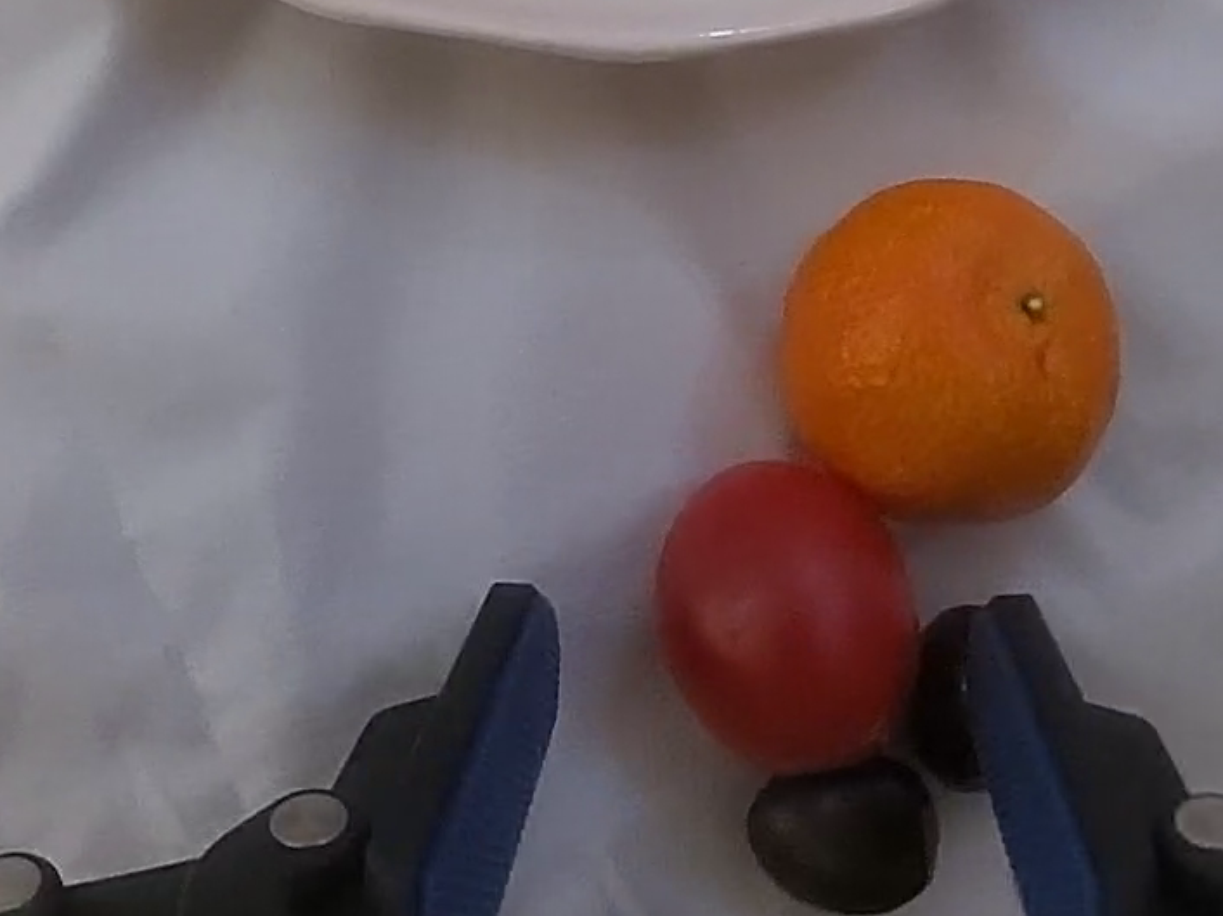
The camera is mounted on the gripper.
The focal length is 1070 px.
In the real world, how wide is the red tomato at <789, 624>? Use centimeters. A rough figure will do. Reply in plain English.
Best guess: 3 centimeters.
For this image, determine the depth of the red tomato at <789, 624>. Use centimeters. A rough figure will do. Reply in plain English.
12 centimeters.
